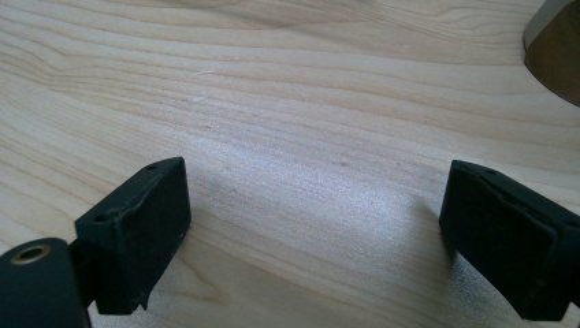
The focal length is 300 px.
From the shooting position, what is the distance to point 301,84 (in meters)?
0.13

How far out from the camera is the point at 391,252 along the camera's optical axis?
9.6 cm

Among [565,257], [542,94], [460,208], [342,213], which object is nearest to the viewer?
[565,257]

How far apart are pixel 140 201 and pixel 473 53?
14.8 cm

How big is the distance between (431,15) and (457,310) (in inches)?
5.20

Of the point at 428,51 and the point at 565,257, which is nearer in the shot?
the point at 565,257

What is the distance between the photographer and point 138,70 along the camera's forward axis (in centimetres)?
13.0

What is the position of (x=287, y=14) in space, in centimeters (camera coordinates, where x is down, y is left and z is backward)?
(-7.4, 0.1, -14.6)

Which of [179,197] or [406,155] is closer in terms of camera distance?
[179,197]

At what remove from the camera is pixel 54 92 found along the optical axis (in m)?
0.12

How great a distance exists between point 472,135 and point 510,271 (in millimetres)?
66

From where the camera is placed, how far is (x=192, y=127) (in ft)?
0.38

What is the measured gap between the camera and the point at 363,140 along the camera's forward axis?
0.375 feet

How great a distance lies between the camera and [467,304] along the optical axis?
0.09 meters

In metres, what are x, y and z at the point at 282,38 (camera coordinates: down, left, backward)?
(-0.058, 0.003, -0.138)

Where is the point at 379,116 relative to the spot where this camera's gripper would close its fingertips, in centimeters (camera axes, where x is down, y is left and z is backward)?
(-2.5, -2.7, -0.7)

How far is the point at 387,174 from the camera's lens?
0.354 feet

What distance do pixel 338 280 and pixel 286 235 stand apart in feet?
0.07

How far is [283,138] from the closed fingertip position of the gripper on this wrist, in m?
0.02

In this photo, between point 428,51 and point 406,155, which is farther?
point 428,51

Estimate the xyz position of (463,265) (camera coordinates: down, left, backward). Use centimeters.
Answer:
(3.2, -5.5, -9.4)

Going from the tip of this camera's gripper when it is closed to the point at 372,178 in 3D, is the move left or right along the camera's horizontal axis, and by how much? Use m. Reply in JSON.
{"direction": "right", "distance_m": 0.021}

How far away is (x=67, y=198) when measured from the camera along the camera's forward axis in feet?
0.34

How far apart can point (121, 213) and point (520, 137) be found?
0.449ft

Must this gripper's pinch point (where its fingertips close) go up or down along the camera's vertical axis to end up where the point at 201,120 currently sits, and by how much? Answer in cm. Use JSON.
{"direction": "up", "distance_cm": 2.4}

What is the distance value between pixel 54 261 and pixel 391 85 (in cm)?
12.4

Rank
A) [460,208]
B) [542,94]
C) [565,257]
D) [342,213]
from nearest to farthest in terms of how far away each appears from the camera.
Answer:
[565,257]
[460,208]
[342,213]
[542,94]
